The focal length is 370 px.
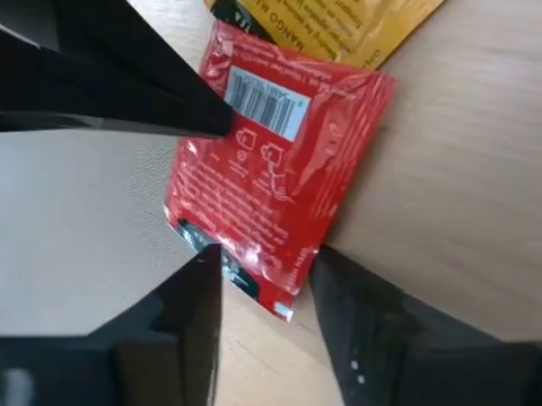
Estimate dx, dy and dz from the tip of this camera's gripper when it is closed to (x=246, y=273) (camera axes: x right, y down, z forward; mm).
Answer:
(-8, 4, 5)

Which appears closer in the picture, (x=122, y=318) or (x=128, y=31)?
(x=122, y=318)

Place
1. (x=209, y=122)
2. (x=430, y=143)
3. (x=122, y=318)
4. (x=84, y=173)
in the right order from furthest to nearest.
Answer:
(x=84, y=173) > (x=209, y=122) > (x=430, y=143) > (x=122, y=318)

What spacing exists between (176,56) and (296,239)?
60mm

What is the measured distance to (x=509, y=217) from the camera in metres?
0.078

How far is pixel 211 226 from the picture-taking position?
120 millimetres

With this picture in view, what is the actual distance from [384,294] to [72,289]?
173 millimetres

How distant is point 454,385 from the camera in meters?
0.051

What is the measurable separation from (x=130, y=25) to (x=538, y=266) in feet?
0.346

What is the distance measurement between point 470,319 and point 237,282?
2.49 inches

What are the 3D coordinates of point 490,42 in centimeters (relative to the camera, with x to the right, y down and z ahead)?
(4.3, -3.2, 7.6)

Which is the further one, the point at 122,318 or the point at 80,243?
the point at 80,243

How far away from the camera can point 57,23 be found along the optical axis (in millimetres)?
80

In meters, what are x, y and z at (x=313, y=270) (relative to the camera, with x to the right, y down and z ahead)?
(0.012, 0.019, 0.105)

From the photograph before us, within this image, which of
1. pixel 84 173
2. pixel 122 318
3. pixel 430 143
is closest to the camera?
pixel 122 318

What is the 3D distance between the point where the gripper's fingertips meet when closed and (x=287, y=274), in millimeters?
6

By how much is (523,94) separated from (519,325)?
46 millimetres

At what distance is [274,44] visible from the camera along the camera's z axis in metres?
0.099

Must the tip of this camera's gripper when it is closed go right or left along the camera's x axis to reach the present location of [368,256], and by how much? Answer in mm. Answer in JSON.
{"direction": "right", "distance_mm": 24}

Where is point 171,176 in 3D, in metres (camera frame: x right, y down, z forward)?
(-0.036, -0.009, 0.127)

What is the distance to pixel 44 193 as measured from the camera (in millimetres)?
192

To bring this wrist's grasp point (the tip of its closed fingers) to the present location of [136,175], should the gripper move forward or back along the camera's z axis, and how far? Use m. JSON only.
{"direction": "forward", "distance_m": 0.035}

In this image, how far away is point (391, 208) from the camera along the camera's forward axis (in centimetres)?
9.1

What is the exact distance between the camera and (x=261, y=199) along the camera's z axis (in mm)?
107

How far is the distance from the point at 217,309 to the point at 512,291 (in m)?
0.063

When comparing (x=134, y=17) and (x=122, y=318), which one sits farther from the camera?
(x=134, y=17)

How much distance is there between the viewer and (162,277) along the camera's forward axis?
0.144 metres
